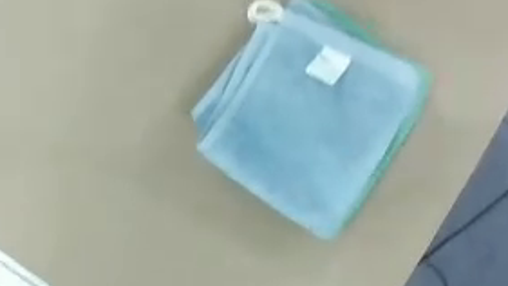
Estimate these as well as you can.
The blue towel located at x=304, y=118 measures 0.185 metres across.
Measured in 3D, the distance from the white label located at x=328, y=64 to the blue towel located at x=304, y=118 is 0.061 metres.
Measured from the camera, the white label located at x=328, y=64 is 0.643 metres away.
The blue towel located at x=304, y=118 sits 0.635 metres from the camera.
